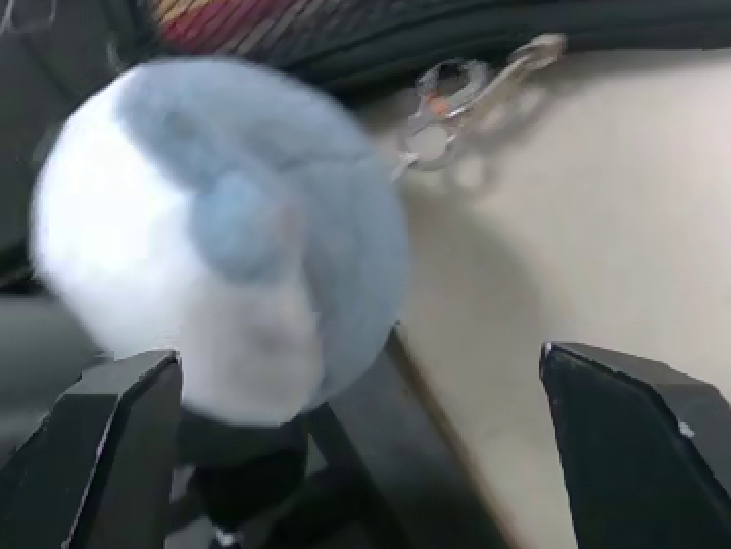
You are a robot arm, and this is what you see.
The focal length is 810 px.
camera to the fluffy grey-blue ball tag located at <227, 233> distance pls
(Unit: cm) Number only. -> 14
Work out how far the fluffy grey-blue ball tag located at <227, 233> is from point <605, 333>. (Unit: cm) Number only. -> 9
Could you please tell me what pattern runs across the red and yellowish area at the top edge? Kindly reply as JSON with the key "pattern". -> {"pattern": "diagonal lines"}
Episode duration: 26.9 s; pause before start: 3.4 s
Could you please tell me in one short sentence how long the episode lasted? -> The episode lasted 26.9 s.
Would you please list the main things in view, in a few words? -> Blue-and-white ball, ringed clasp, pale surface, dark gripper jaws
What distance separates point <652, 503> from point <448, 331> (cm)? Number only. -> 11
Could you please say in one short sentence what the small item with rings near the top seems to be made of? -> It seems to be made mostly of shiny metal.
